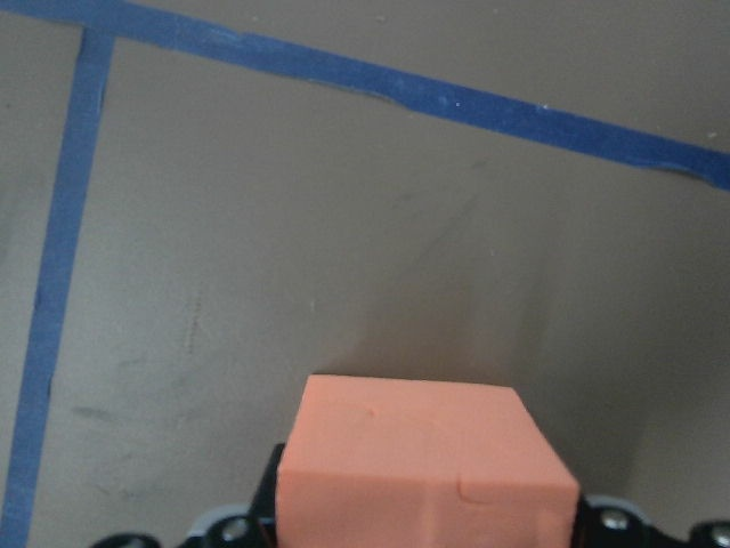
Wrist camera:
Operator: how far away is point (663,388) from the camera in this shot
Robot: 6.3 in.
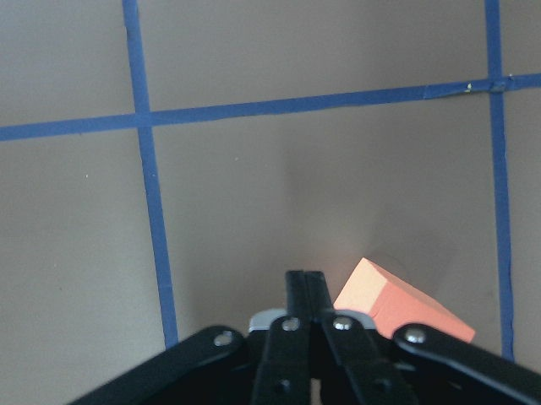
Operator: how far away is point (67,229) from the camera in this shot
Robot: 10.8 in.
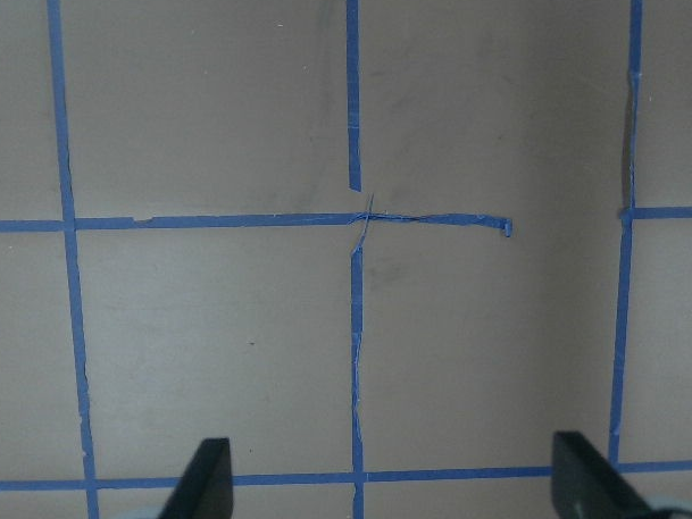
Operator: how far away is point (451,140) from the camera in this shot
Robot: 17.6 in.
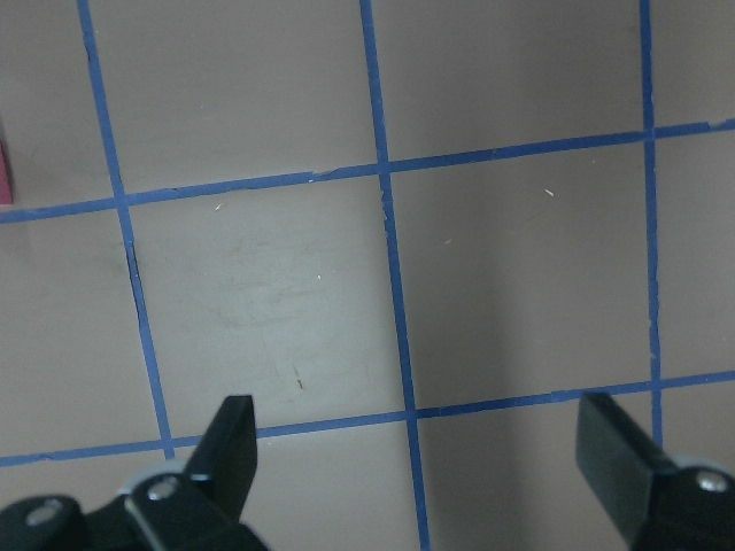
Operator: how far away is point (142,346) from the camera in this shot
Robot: 20.0 in.
